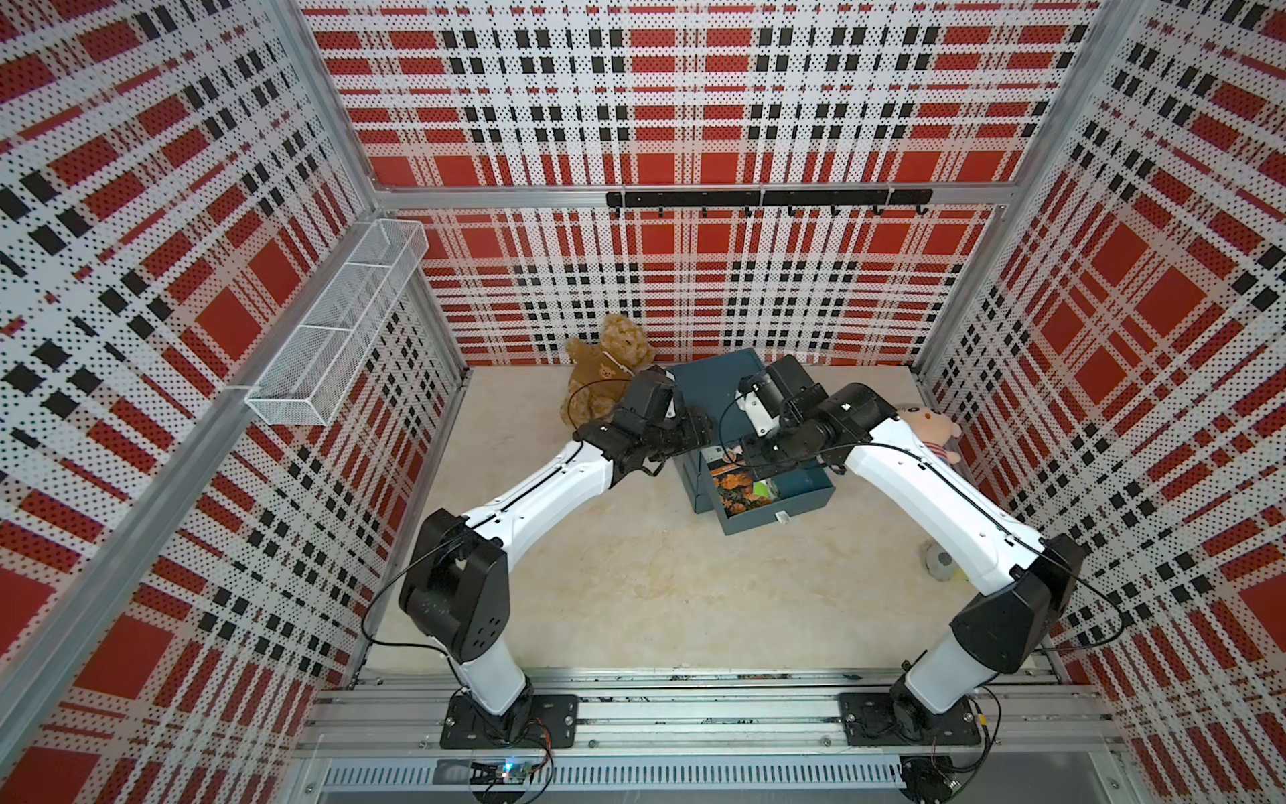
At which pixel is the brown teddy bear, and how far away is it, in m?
(603, 370), 1.120 m
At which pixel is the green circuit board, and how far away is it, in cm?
(481, 774), 73.1 cm
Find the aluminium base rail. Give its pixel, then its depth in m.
(650, 707), 0.775 m
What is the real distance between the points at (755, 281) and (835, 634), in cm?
73.3
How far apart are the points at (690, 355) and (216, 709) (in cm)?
104.9
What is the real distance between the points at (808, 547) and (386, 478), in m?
0.840
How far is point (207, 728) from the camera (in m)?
0.594
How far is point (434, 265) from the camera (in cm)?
105.0
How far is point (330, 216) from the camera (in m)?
0.818
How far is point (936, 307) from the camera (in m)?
1.143
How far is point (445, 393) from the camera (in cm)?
124.9
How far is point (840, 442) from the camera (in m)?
0.517
